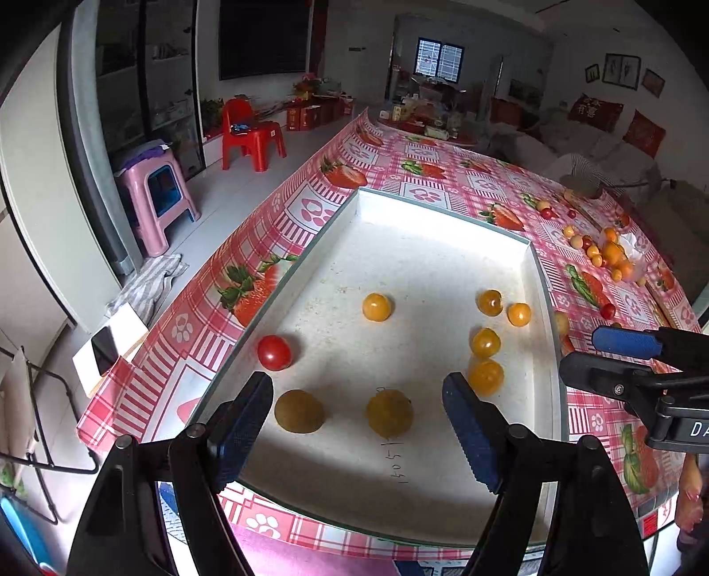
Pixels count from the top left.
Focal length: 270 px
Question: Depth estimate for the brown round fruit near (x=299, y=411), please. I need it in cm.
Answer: 13.3

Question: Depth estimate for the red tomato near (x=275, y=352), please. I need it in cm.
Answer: 16.0

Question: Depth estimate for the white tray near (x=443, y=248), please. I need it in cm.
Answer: 28.2

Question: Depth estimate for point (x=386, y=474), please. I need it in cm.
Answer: 13.2

